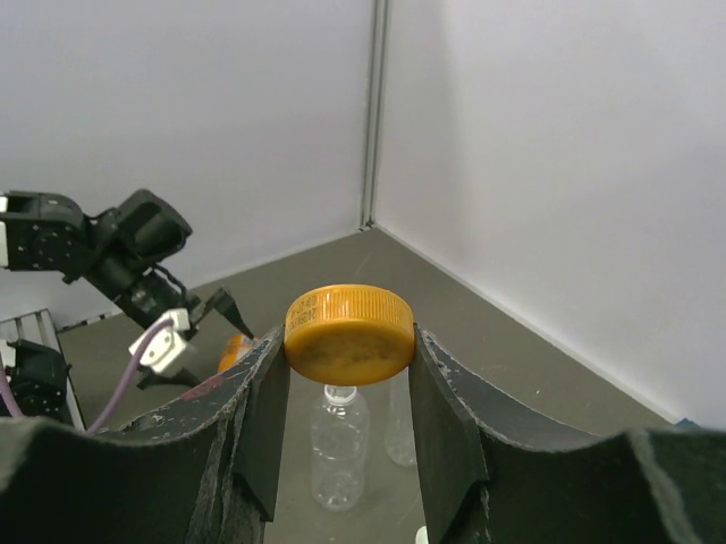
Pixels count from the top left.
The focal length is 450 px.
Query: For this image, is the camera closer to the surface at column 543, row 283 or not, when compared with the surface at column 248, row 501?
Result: Nope
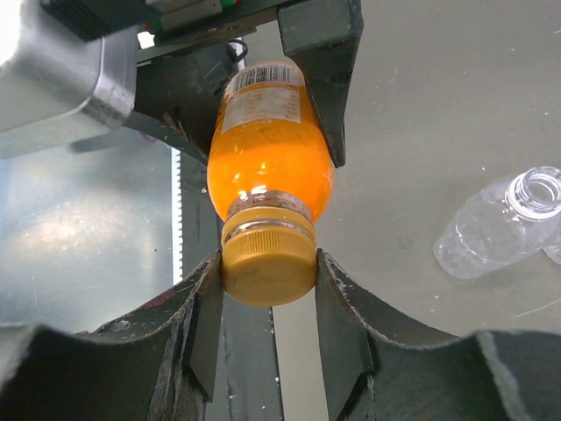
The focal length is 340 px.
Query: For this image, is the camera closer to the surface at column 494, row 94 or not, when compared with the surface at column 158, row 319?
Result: Nope
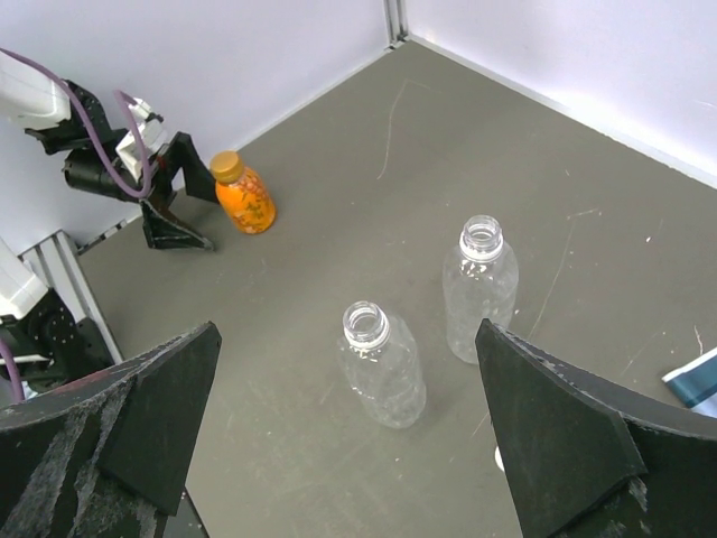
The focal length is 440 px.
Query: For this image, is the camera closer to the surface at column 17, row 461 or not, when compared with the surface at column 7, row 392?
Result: Yep
